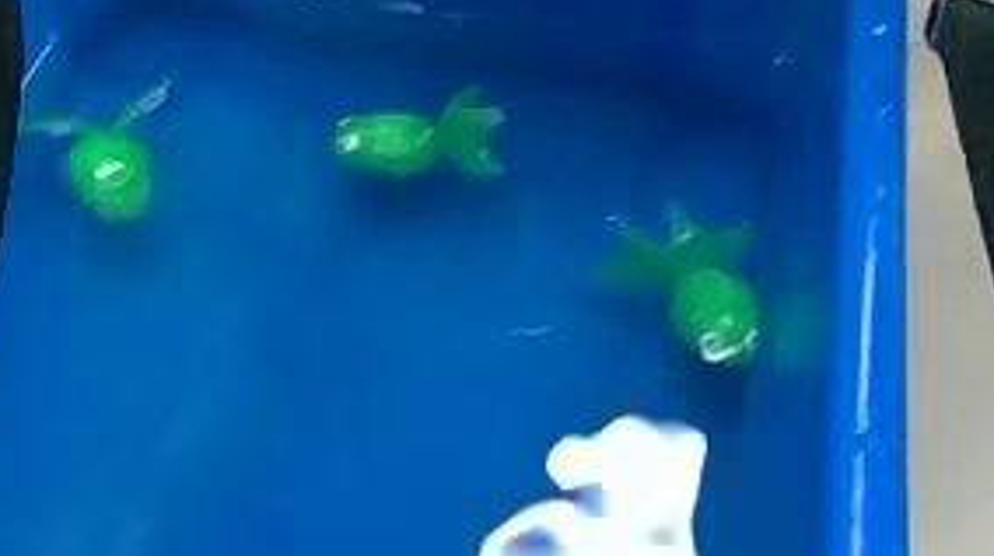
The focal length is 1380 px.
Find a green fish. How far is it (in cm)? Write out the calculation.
Pixel: (393, 148)
Edges: (337, 132), (488, 132)
Size in the image = 488 - 337 = 151 px
Real size ≈ 3.5 cm
Depth = focal length · real size / size in the image = 1380 · 3.5 / 151 = 32.0 cm
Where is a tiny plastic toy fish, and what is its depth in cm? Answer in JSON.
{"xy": [106, 169], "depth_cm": 30.3}
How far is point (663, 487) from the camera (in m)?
0.25
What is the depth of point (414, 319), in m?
0.28
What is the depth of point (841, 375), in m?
0.20
